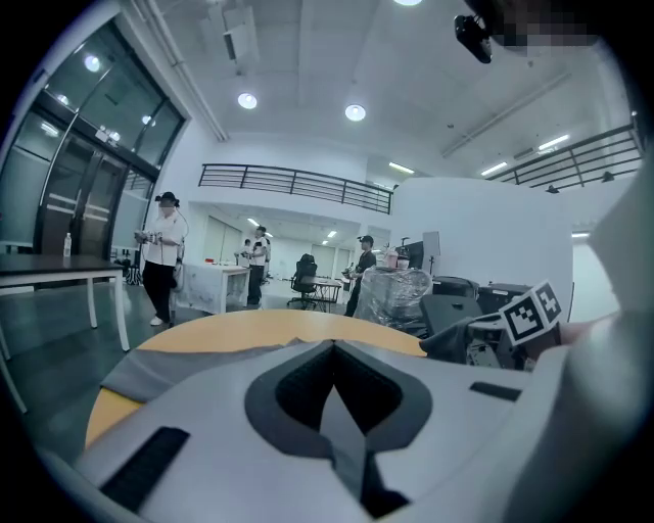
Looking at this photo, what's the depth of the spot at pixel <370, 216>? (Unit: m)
4.328 m
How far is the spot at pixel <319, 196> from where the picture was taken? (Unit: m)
4.285 m
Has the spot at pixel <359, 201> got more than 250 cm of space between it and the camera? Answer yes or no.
yes
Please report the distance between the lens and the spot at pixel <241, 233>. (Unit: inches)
300.0 in
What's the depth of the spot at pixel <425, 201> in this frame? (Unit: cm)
290.7 cm
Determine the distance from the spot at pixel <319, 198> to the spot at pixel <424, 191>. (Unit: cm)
269.8 cm
